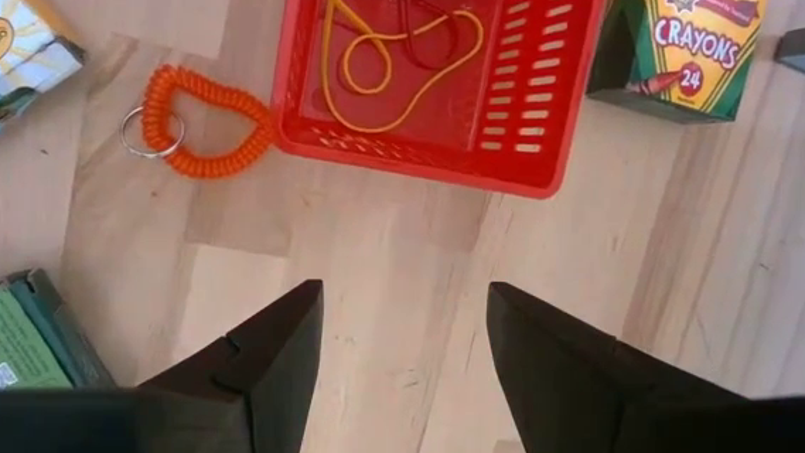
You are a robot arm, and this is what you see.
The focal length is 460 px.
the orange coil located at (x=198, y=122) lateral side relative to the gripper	left
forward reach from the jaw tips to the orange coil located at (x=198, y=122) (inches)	4.0
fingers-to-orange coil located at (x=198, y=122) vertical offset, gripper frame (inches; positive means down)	-1.0
